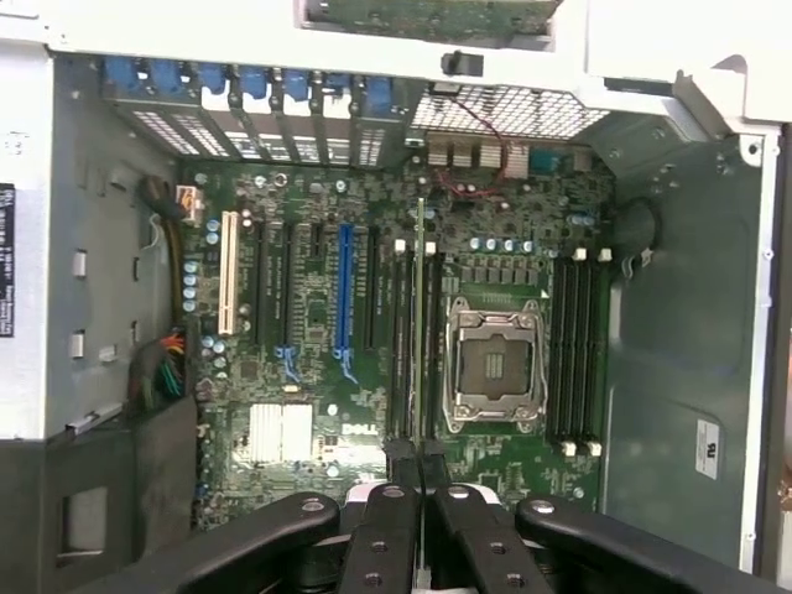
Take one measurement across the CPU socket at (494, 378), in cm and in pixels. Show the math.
Actual span ≈ 8.3 cm
Endpoints: (494, 312), (494, 421)
Span in the image = 421 - 312 = 109 px
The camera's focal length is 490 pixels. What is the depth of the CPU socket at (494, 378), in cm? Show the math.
Distance = focal length * actual span / span in the image = 490 * 8.3 / 109 = 37.3 cm
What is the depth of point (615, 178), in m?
0.38
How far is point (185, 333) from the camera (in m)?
0.33
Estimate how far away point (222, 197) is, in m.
0.35
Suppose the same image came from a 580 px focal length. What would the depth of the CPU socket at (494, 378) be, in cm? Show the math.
Distance = focal length * actual span / span in the image = 580 * 8.3 / 109 = 44.2 cm
